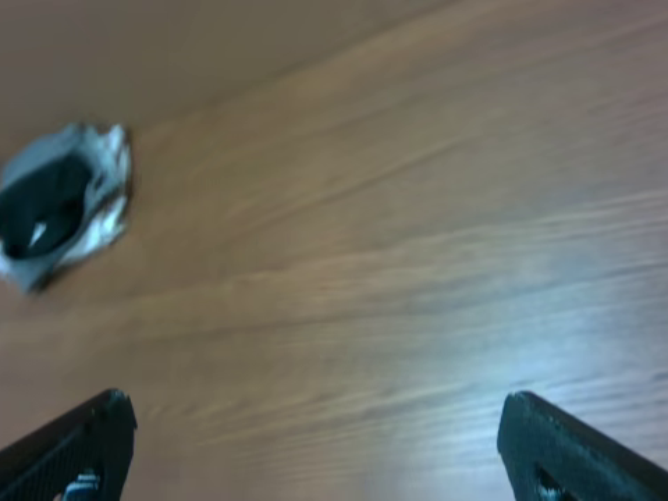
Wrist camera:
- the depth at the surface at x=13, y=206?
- 30.0 inches.
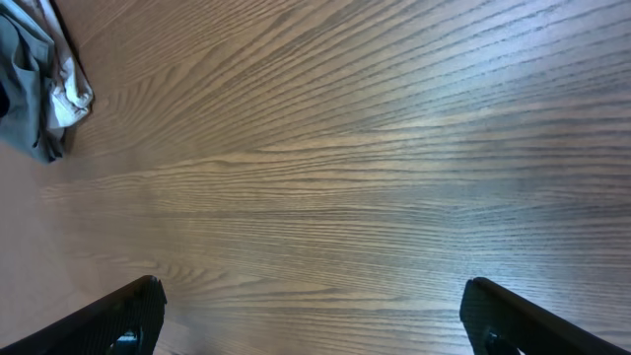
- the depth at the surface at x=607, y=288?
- 8.4 inches.
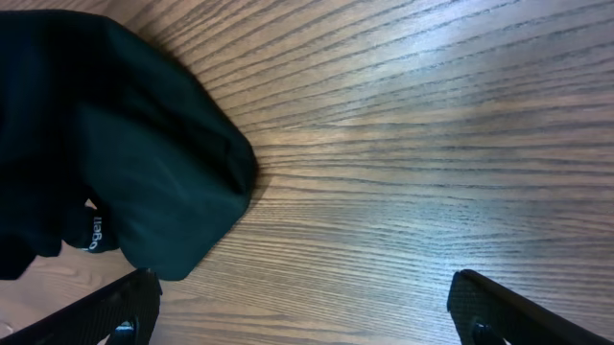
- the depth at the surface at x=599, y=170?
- 5.6 inches.
